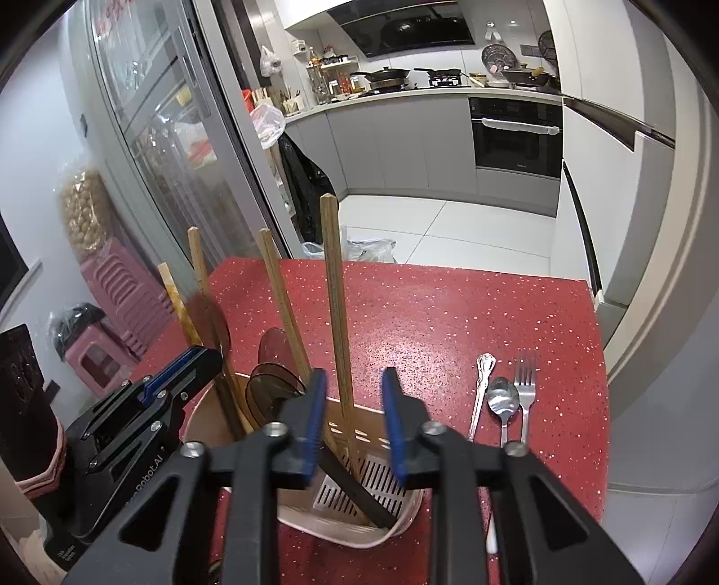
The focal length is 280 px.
> depth of the surface at (406, 290)
Round it. Say it as you would aloud.
Forty-one centimetres.
> depth of the surface at (455, 211)
Round it. Say it as you would aloud.
One hundred sixty-three centimetres.
> depth of the surface at (194, 380)
Round it. Say it as you would aloud.
Fourteen centimetres.
> depth of the surface at (222, 252)
Round it. Say it as you would aloud.
Seventy-seven centimetres.
> depth of the surface at (407, 316)
Round it. Say it as you would aloud.
Thirty-seven centimetres.
> depth of the surface at (495, 419)
Round it. Say it as you would aloud.
Twenty-four centimetres.
> What's the z-distance of the surface at (242, 345) from the camera? Round it. Say it as you would aloud.
Forty-one centimetres.
> Compute the norm of the vector from the surface at (406, 290) to the surface at (242, 345). Round it. Say it as you would aloud.
Twenty-seven centimetres.
